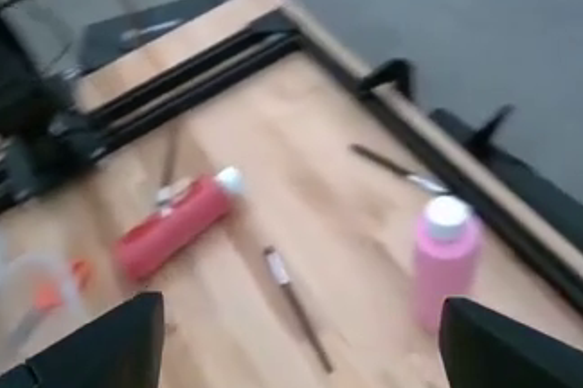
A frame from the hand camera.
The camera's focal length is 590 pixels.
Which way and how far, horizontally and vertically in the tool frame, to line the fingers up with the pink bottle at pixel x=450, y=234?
13 centimetres right, 10 centimetres down

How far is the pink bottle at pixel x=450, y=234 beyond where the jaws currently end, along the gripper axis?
29 centimetres

